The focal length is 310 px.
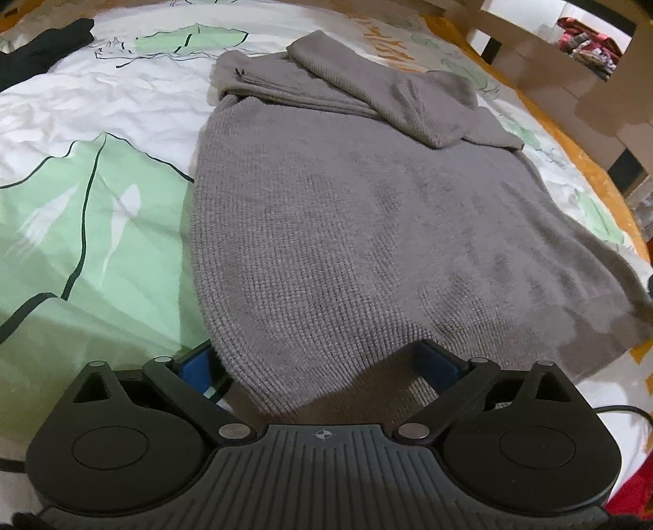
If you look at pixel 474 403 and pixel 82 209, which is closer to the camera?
pixel 474 403

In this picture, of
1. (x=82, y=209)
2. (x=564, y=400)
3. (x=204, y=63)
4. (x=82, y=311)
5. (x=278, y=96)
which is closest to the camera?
(x=564, y=400)

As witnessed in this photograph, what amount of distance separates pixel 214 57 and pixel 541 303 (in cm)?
46.8

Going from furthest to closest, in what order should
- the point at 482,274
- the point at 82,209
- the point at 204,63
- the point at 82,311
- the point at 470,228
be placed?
1. the point at 204,63
2. the point at 470,228
3. the point at 482,274
4. the point at 82,209
5. the point at 82,311

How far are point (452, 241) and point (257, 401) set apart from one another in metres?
0.165

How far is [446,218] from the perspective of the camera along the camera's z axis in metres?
0.214

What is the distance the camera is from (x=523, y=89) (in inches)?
28.26

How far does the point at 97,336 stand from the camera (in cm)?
10.9

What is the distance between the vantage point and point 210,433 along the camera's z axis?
0.194 feet

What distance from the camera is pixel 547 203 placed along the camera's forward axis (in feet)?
0.946

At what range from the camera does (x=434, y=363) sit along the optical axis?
114 mm

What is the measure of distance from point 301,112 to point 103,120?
191mm

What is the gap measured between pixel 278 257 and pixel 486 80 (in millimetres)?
800

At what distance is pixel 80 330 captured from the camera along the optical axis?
0.349 feet

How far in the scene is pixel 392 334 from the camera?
137 millimetres

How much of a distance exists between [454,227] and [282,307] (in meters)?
0.148

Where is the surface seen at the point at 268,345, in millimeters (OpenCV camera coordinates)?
(-23, 30, 123)

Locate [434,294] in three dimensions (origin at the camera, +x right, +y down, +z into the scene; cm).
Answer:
(6.3, 1.1, 16.4)

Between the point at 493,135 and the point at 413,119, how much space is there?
0.156m

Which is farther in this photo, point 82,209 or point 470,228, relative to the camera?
point 470,228

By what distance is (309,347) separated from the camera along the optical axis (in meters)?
0.130

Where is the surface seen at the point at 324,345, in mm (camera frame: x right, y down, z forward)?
(1, 31, 132)
